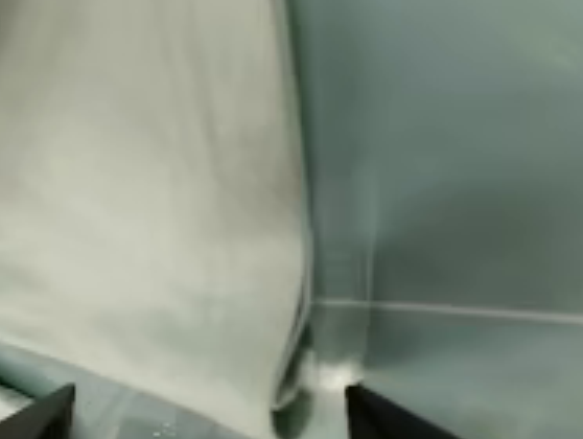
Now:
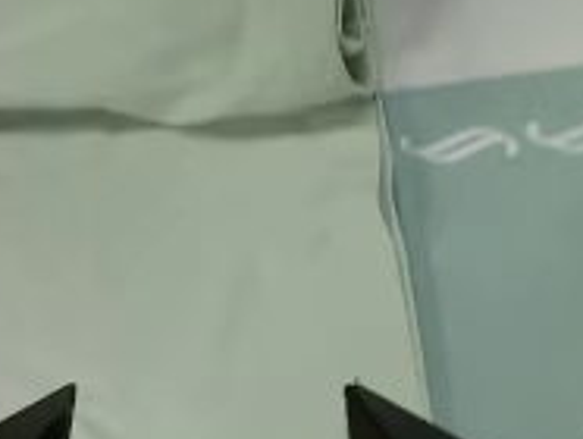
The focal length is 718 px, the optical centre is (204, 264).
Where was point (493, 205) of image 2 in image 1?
out of view
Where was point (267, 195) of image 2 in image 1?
out of view
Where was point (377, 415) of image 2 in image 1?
on the gripper
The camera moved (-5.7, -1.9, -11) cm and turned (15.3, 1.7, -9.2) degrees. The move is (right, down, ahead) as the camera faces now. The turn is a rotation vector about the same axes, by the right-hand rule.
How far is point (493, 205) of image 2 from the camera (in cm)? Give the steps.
Same point in image 1: out of view, so can't triangulate
Depth ≈ 21.8 cm
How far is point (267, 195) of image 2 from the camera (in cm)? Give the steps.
Same point in image 1: out of view, so can't triangulate
Depth ≈ 25.9 cm
